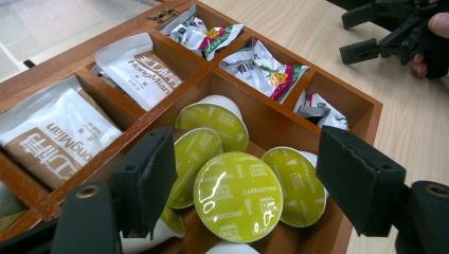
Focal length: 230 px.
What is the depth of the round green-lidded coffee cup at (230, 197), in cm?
13.6
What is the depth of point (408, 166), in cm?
22.0
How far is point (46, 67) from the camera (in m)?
0.149
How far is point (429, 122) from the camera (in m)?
0.263
